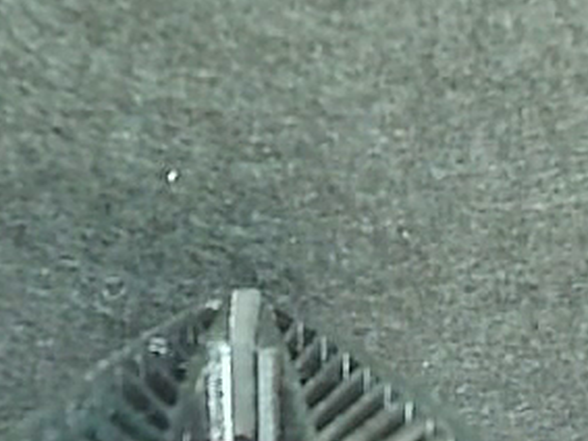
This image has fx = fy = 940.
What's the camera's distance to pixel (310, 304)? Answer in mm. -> Around 127 millimeters.
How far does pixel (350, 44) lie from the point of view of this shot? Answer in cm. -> It's 11.8 centimeters away.
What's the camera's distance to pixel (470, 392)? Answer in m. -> 0.133 meters, roughly.
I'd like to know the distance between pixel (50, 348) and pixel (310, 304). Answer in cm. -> Around 3.4 centimeters, point to point.
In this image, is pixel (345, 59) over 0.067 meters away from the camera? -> Yes
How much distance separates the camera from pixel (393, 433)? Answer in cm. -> Roughly 9.6 centimeters.
